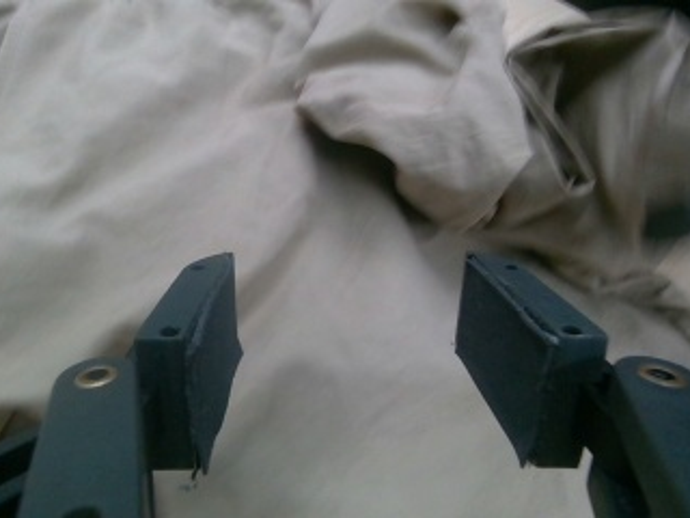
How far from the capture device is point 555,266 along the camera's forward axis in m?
0.222

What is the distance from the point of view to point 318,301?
0.579 feet

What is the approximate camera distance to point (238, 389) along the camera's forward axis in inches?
5.74

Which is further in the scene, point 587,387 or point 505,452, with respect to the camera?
point 505,452

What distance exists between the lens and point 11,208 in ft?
0.515

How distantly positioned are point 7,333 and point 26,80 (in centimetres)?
12.9

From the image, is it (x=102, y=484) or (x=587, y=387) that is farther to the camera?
(x=587, y=387)

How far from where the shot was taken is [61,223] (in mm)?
161

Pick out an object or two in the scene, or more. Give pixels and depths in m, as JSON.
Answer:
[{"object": "fabric", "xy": [115, 162], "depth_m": 0.186}]

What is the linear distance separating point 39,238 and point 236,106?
12.2cm

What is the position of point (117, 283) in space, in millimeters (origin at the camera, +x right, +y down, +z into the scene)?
(-78, 9, 154)

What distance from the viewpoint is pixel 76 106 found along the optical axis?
198mm

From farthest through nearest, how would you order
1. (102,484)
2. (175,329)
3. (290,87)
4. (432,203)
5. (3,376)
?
(290,87), (432,203), (3,376), (175,329), (102,484)

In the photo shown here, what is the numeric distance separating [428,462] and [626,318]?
128 mm

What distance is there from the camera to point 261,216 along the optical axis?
7.59 inches

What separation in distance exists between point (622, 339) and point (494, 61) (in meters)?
0.134

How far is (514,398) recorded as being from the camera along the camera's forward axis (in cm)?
8.0

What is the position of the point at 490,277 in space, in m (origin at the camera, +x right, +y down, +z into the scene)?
(0.027, 0.003, 0.090)
